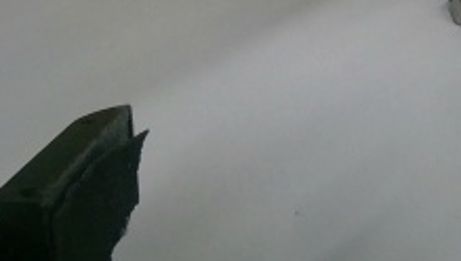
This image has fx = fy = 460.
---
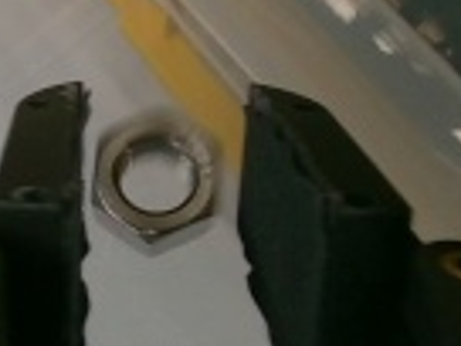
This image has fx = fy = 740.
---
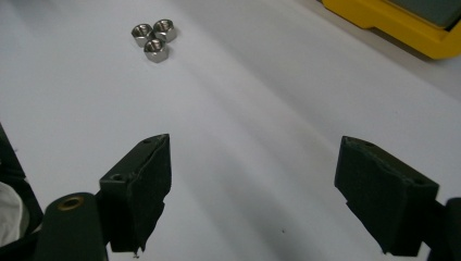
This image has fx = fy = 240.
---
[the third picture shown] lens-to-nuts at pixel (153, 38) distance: 24.0 cm
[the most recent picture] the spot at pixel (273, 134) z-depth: 18.8 cm
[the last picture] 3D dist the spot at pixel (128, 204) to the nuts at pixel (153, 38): 21.5 cm
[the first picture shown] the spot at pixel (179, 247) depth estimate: 18.1 cm
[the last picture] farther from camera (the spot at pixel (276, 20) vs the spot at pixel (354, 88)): The spot at pixel (276, 20)
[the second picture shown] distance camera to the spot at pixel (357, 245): 7.5 cm
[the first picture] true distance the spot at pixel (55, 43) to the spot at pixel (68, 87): 3.1 cm
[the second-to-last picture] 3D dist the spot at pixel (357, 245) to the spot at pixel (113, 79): 22.6 cm
